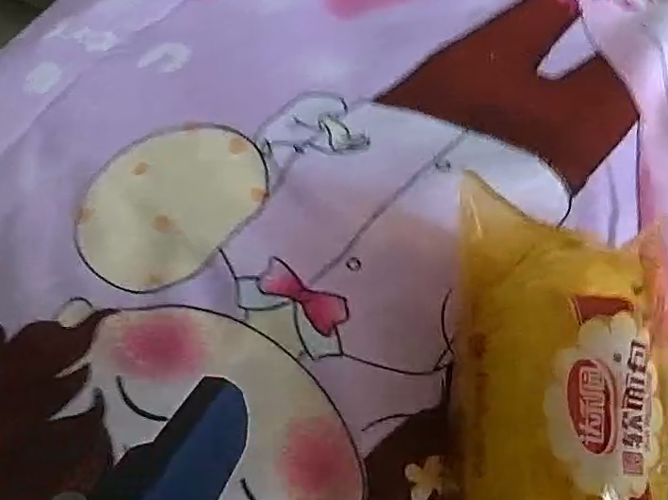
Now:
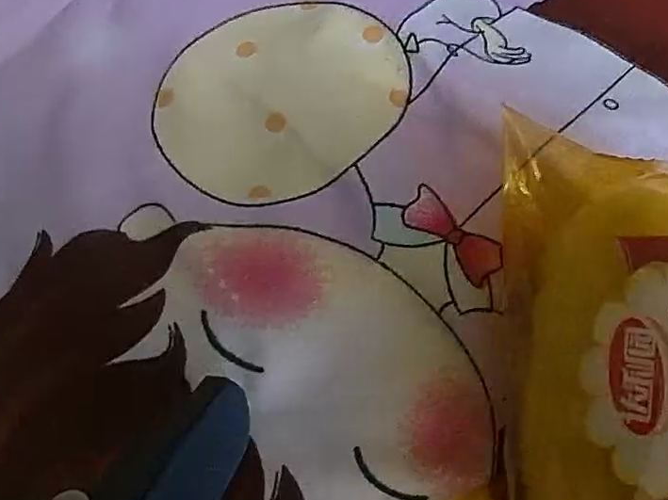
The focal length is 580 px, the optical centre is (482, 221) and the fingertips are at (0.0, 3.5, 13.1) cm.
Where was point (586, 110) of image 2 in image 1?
[418, 176]
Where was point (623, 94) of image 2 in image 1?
[455, 156]
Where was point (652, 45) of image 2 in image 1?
[488, 109]
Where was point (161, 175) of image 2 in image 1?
[83, 275]
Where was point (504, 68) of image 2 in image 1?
[346, 154]
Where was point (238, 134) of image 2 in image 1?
[138, 237]
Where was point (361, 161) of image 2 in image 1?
[225, 247]
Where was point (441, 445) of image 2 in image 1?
[313, 474]
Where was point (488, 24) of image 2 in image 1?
[333, 120]
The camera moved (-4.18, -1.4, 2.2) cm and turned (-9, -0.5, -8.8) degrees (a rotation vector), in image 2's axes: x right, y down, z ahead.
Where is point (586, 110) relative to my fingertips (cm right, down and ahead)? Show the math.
Match in image 1: (418, 176)
Lens distortion: small
Without the rotation = (418, 176) rotated by (9, 0.5, 8.8) degrees = (436, 74)
Disparity in x = 436 − 586 = -150 px
Pixels from centre = 436 − 482 = -46 px
Depth = (focal length × move right − pixels from centre × move ahead) ÷ disparity = (580 × (-4.18) − (-46) × 2.2) ÷ (-150) = (-2424.4 − (-101.2)) ÷ (-150) = -2323.2 ÷ (-150) = 15.5 cm
Right of the camera = (x − centre x) × depth ÷ focal length = (586 − 482) × 15.5 ÷ 580 = 2.8 cm
Down from the camera = (y − centre y) × depth ÷ focal length = (110 − 221) × 15.5 ÷ 580 = -3.0 cm
Offset = (right, down, depth) − fingertips = (2.8, -3.0, 15.5) − (0.0, 3.5, 13.1) = (2.8, -6.5, 2.4) cm
If I closed now, would that point be between the fingertips? no
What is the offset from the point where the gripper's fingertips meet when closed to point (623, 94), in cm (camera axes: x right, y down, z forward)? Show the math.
Match in image 1: (455, 156)
Lens distortion: small
Without the rotation = (455, 156) rotated by (9, 0.5, 8.8) degrees = (477, 59)
Disparity in x = 477 − 623 = -146 px
Pixels from centre = 477 − 482 = -5 px
Depth = (focal length × move right − pixels from centre × move ahead) ÷ disparity = (580 × (-4.18) − (-5) × 2.2) ÷ (-146) = (-2424.4 − (-11)) ÷ (-146) = -2413.4 ÷ (-146) = 16.5 cm
Right of the camera ≈ 4.2 cm
Down from the camera ≈ -3.7 cm
Offset = (right, down, depth) − fingertips = (4.2, -3.7, 16.5) − (0.0, 3.5, 13.1) = (4.2, -7.2, 3.4) cm
If I closed now, would that point be between the fingertips? no
